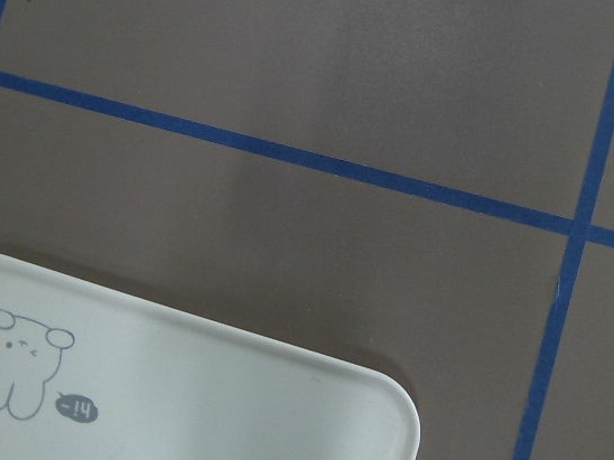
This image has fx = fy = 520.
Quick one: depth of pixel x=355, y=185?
32.5cm
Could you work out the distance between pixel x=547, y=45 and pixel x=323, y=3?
14.2cm
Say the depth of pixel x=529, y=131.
32.2cm
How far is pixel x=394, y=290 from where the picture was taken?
32.1cm
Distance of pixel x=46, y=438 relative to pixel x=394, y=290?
23.9cm
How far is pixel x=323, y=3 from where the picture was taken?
33.1cm
